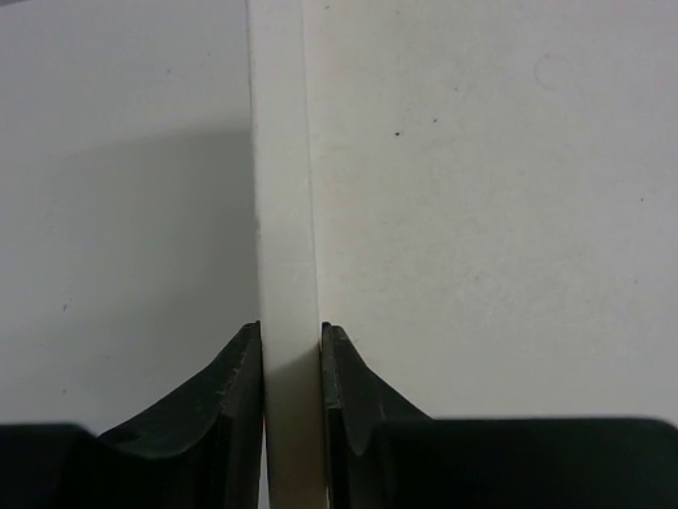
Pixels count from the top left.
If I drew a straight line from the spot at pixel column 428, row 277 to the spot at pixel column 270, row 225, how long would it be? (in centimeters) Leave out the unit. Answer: 6.0
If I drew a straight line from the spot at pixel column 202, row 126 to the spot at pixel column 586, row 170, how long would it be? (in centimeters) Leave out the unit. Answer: 31.1
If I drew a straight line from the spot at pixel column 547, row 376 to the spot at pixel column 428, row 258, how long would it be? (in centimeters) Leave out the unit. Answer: 5.4
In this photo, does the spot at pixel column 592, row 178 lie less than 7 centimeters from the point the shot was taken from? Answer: No
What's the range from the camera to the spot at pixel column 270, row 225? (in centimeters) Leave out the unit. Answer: 13.1
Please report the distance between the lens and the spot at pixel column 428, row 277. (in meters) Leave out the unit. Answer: 0.167
